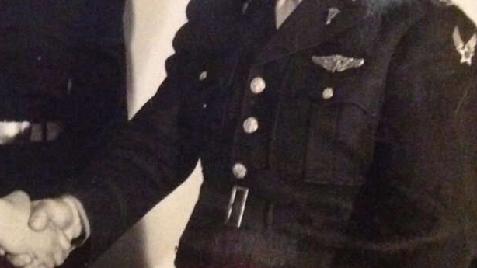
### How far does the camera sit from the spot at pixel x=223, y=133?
1.89 m

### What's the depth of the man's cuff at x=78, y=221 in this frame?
1.92 m

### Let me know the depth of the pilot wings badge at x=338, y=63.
1.84 m

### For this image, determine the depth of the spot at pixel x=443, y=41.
1.85 m

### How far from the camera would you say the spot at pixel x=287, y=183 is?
1.85 m

